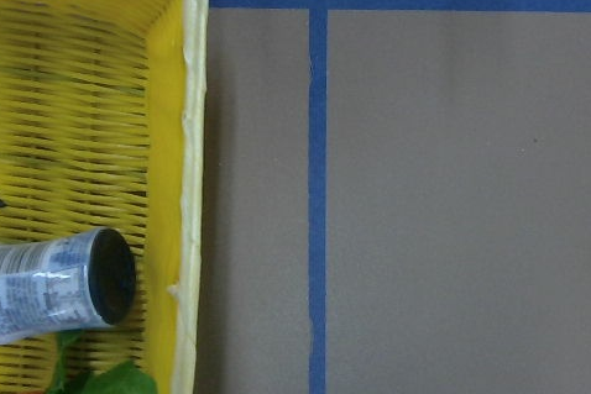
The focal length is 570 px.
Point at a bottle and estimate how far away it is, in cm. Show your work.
Pixel: (67, 283)
Edge pixels: (38, 242), (52, 331)
Size in pixels = sqrt((52 - 38)^2 + (331 - 242)^2) = 90 px
True size: about 4.3 cm
Distance = focal length * true size / size in pixels = 570 * 4.3 / 90 = 27.2 cm
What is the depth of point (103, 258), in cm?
27.4
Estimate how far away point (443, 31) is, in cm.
31.8
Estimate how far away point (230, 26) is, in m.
0.308
